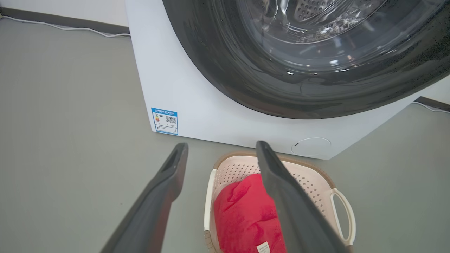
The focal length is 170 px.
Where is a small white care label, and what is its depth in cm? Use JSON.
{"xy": [164, 117], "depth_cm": 46.5}
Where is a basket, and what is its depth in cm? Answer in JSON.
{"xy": [236, 165], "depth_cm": 41.0}
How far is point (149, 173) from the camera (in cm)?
46.8
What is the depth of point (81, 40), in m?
0.775
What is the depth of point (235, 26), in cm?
26.2
